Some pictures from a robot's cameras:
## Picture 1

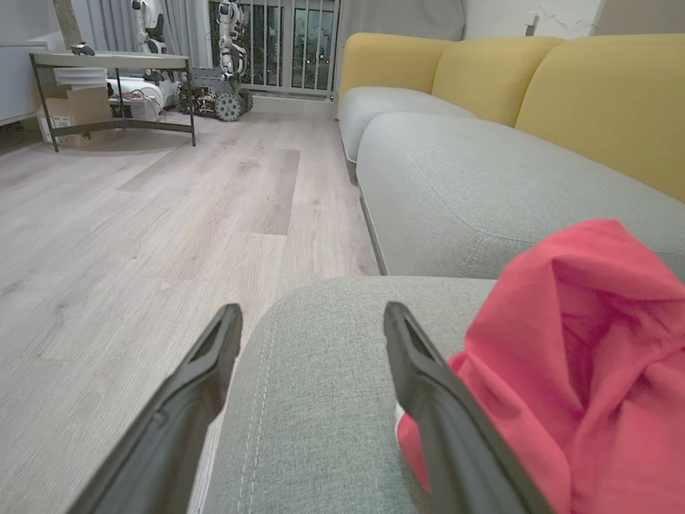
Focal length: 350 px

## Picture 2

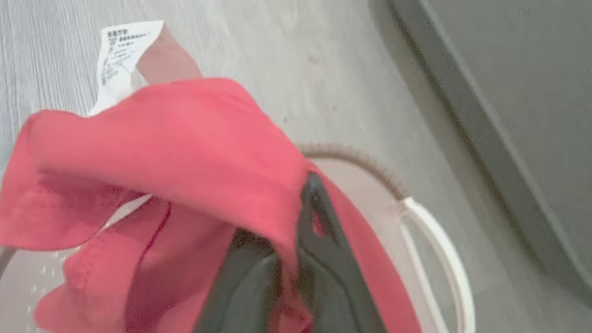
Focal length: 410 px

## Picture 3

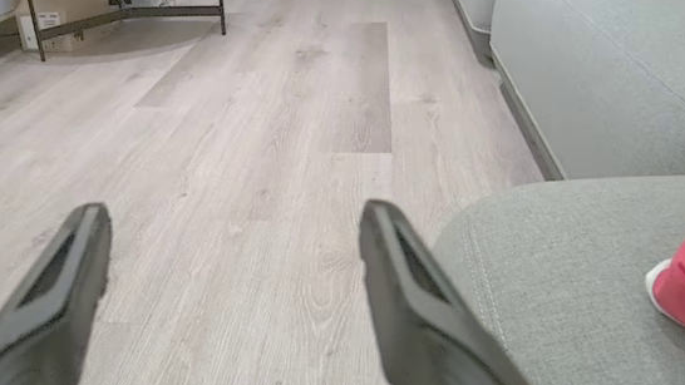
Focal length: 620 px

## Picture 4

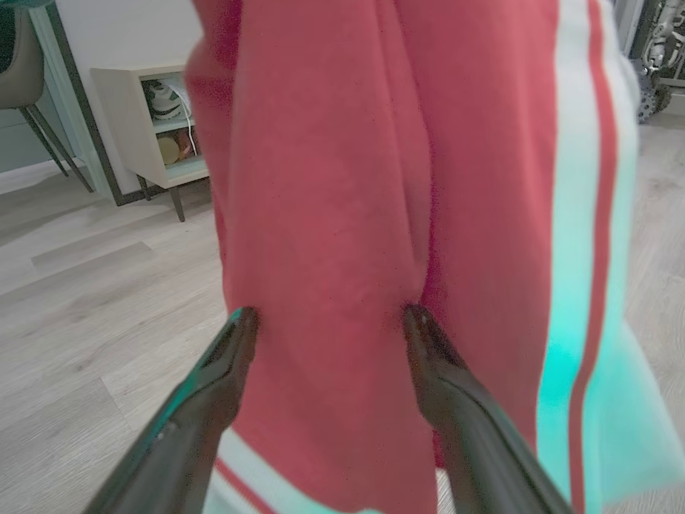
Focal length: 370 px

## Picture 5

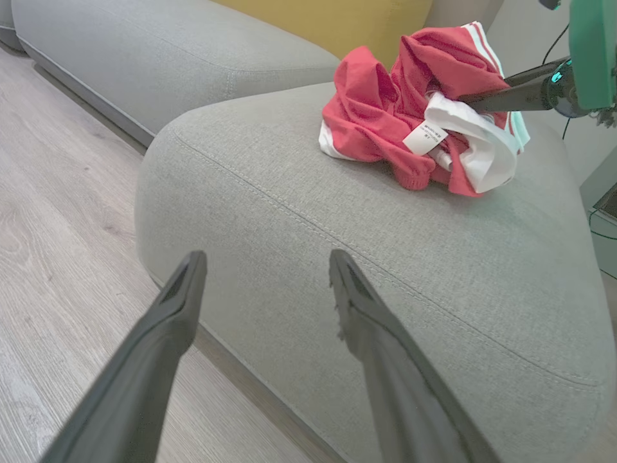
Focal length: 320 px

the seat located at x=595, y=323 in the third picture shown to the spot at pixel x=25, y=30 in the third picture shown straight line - 2444mm
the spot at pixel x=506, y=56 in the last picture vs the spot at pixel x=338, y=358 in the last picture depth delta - 863mm
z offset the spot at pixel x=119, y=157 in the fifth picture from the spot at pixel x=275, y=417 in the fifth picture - 354mm
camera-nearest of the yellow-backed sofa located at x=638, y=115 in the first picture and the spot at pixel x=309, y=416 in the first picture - The spot at pixel x=309, y=416 in the first picture
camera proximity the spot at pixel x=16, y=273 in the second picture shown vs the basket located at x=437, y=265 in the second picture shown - The spot at pixel x=16, y=273 in the second picture shown
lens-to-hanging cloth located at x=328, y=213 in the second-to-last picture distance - 113mm
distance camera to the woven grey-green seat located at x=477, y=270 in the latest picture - 298mm
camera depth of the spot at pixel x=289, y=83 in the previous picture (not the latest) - 104mm
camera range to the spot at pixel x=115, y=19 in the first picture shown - 2755mm
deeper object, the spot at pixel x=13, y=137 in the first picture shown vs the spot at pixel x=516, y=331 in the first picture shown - The spot at pixel x=13, y=137 in the first picture shown
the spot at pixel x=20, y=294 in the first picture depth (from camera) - 792mm
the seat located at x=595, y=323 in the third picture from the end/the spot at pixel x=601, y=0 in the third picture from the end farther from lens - The spot at pixel x=601, y=0 in the third picture from the end
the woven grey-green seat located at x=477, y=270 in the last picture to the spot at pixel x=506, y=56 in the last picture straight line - 1240mm
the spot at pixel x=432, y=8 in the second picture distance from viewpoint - 427mm
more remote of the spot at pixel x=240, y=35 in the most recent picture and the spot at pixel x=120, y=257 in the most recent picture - The spot at pixel x=240, y=35 in the most recent picture
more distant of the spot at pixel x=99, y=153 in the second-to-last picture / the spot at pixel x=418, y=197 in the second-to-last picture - The spot at pixel x=99, y=153 in the second-to-last picture
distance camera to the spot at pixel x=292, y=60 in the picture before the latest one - 102mm
